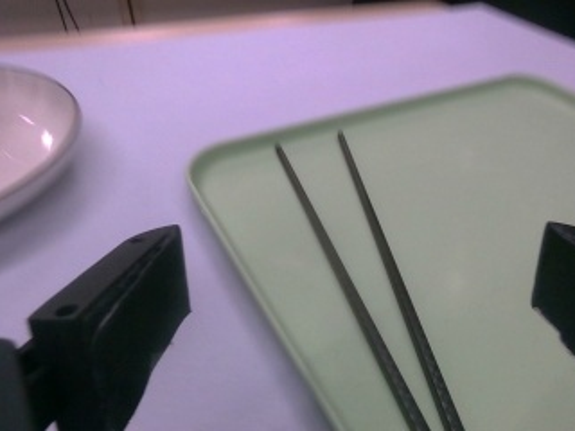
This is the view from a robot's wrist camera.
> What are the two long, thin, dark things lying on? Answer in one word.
Tray
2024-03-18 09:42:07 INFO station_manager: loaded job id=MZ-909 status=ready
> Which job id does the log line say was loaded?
Job id MZ-909
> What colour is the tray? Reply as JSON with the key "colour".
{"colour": "green"}
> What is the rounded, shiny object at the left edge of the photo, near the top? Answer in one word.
Bowl
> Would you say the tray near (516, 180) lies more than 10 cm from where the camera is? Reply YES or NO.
YES.
